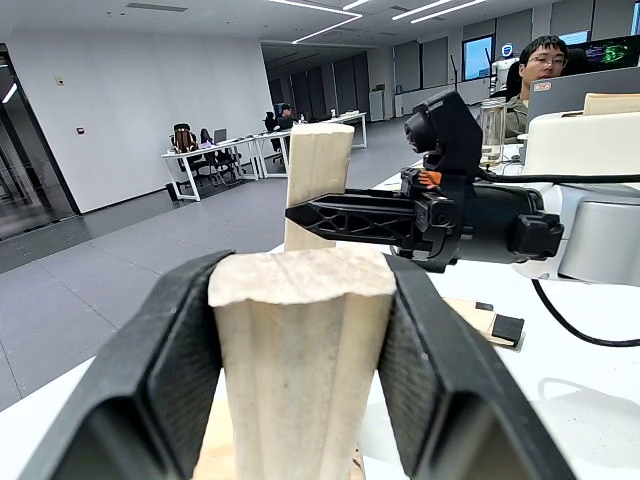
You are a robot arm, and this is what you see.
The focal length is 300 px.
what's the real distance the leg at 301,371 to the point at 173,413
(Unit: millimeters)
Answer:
roughly 28 mm
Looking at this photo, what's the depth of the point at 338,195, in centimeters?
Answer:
Approximately 19.4 cm.
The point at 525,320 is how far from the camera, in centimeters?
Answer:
That's 34.4 cm.
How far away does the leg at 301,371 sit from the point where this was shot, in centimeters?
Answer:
Somewhere near 7.1 cm.
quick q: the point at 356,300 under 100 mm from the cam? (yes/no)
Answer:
Yes.
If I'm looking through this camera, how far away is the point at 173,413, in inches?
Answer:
About 2.1 in.
